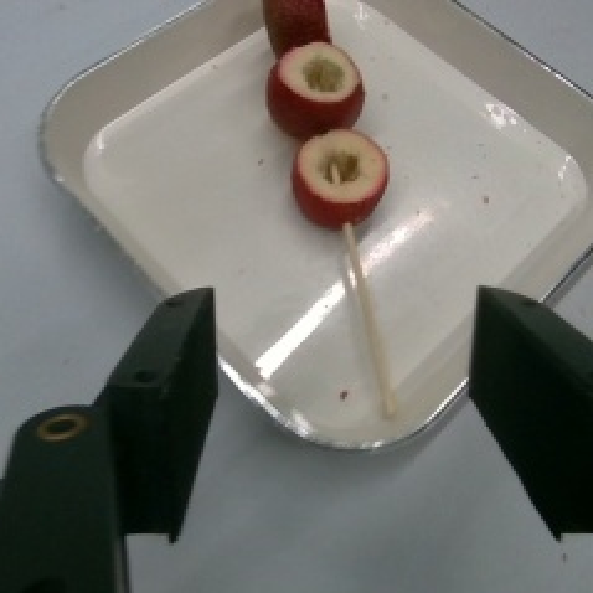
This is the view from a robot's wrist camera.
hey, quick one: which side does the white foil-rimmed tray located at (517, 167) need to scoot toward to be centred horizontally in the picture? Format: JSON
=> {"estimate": "left"}
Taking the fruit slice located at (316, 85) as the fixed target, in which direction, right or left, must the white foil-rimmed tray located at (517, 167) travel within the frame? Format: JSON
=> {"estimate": "left"}
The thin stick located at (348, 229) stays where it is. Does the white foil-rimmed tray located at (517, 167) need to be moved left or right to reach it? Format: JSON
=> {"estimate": "left"}
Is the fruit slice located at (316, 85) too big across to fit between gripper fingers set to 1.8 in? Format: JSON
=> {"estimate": false}
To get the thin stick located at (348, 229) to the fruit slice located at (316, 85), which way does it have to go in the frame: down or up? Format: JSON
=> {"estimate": "up"}
